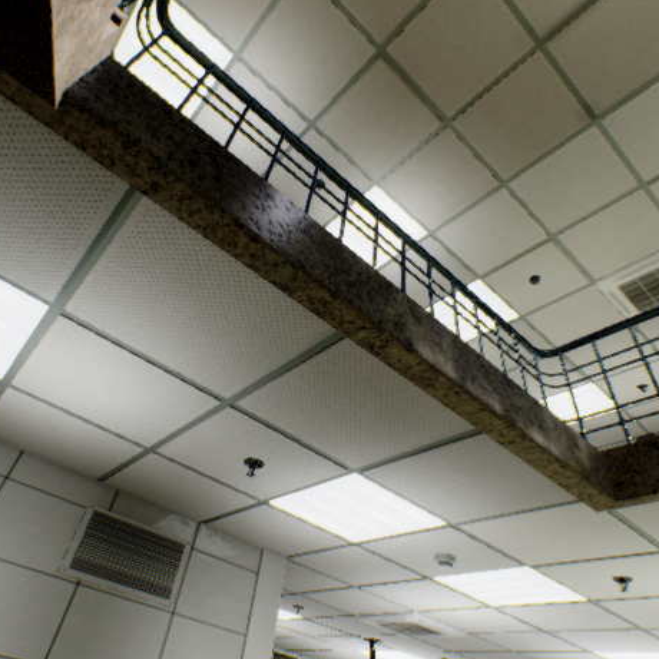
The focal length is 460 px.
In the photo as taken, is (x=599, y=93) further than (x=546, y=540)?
Yes

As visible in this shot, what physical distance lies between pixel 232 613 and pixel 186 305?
336cm

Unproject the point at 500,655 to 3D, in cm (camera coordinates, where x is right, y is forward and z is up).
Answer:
(238, 689, -458)

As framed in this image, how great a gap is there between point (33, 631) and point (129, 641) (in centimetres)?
69

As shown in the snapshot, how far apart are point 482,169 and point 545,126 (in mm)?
705

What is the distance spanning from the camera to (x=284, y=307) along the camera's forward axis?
193 centimetres

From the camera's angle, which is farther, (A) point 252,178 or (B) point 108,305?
(B) point 108,305

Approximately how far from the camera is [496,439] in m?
2.36

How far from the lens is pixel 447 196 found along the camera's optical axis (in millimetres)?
5364

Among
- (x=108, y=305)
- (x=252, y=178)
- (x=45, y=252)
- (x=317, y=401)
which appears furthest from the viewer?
(x=317, y=401)

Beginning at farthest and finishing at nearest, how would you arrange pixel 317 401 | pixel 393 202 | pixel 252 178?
pixel 393 202, pixel 317 401, pixel 252 178

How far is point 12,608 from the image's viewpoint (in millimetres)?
3087

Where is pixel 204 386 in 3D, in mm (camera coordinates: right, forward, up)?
(-687, 2466, -301)

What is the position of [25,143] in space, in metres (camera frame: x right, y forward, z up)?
(-1.03, 1.45, 0.63)

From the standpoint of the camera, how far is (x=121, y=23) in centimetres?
131

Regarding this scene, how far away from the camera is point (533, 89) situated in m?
4.40

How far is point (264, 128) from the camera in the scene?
16.2 feet

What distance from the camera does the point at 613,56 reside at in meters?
4.14

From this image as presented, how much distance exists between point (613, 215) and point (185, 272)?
208 inches

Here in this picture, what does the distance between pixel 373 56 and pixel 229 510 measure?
4.35m

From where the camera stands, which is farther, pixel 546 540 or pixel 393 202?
pixel 393 202

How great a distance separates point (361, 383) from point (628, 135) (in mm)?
4289

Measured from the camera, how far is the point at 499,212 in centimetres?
546
